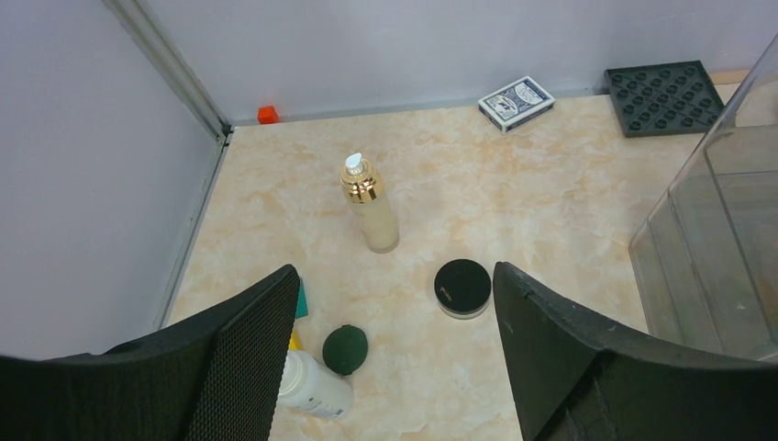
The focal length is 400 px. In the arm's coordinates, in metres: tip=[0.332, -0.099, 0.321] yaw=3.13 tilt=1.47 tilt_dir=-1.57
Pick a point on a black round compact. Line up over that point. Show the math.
Black round compact: at (462, 282)
Going straight down, the gripper lands at: (439, 409)
Gap right in the picture ~ 0.035 m
Gap up in the picture ~ 0.122 m
Picture right, in the arm's axes = (cos(yaw), sin(yaw)) = (cos(3.13), sin(3.13)) = (-1.000, 0.012)
Picture up, in the arm's axes = (-sin(yaw), cos(yaw)) = (-0.012, -1.000)
Move = gap right * picture right + gap up * picture up = 0.035 * (-1.000, 0.012) + 0.122 * (-0.012, -1.000) = (-0.036, -0.122) m
Target = tip + move = (0.332, -0.099) + (-0.036, -0.122) = (0.296, -0.221) m
Distance to move = sqrt((-0.036)**2 + (-0.122)**2) = 0.127 m
Already lined up (within 0.02 m)? 0.127 >= 0.02, so no
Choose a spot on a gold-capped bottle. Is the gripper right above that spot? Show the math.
Gold-capped bottle: at (361, 179)
Going straight down, the gripper lands at: (439, 409)
Gap right in the picture ~ -0.057 m
Gap up in the picture ~ 0.184 m
Picture right, in the arm's axes = (cos(yaw), sin(yaw)) = (cos(3.13), sin(3.13)) = (-1.000, 0.012)
Picture up, in the arm's axes = (-sin(yaw), cos(yaw)) = (-0.012, -1.000)
Move = gap right * picture right + gap up * picture up = -0.057 * (-1.000, 0.012) + 0.184 * (-0.012, -1.000) = (0.055, -0.185) m
Target = tip + move = (0.332, -0.099) + (0.055, -0.185) = (0.387, -0.284) m
Distance to move = sqrt(0.055**2 + (-0.185)**2) = 0.193 m
Lined up (within 0.02 m)? 0.193 >= 0.02, so no
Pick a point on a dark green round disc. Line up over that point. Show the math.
Dark green round disc: at (344, 351)
Going straight down, the gripper lands at: (439, 409)
Gap right in the picture ~ -0.100 m
Gap up in the picture ~ 0.060 m
Picture right, in the arm's axes = (cos(yaw), sin(yaw)) = (cos(3.13), sin(3.13)) = (-1.000, 0.012)
Picture up, in the arm's axes = (-sin(yaw), cos(yaw)) = (-0.012, -1.000)
Move = gap right * picture right + gap up * picture up = -0.100 * (-1.000, 0.012) + 0.060 * (-0.012, -1.000) = (0.099, -0.061) m
Target = tip + move = (0.332, -0.099) + (0.099, -0.061) = (0.431, -0.160) m
Distance to move = sqrt(0.099**2 + (-0.061)**2) = 0.116 m
Already lined up (within 0.02 m)? 0.116 >= 0.02, so no
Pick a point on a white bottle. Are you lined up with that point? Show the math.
White bottle: at (315, 392)
Going straight down, the gripper lands at: (439, 409)
Gap right in the picture ~ -0.094 m
Gap up in the picture ~ -0.002 m
Picture right, in the arm's axes = (cos(yaw), sin(yaw)) = (cos(3.13), sin(3.13)) = (-1.000, 0.012)
Picture up, in the arm's axes = (-sin(yaw), cos(yaw)) = (-0.012, -1.000)
Move = gap right * picture right + gap up * picture up = -0.094 * (-1.000, 0.012) + (-0.002) * (-0.012, -1.000) = (0.094, 0.001) m
Target = tip + move = (0.332, -0.099) + (0.094, 0.001) = (0.426, -0.098) m
Distance to move = sqrt(0.094**2 + 0.001**2) = 0.094 m
Lined up (within 0.02 m)? 0.094 >= 0.02, so no
